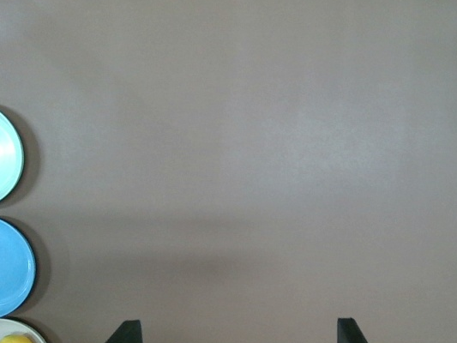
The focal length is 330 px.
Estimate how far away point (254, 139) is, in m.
0.614
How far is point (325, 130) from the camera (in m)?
0.611
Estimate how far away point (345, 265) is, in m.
0.633
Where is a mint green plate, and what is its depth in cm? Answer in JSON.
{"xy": [4, 146], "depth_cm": 61.0}
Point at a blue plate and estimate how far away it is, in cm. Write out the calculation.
Location: (9, 256)
Edge pixels: (10, 225), (10, 311)
Apparent size = 311 - 225 = 86 px
Physical size ≈ 16.4 cm
Distance from the camera = focal length · physical size / apparent size = 330 · 16.4 / 86 = 62.9 cm
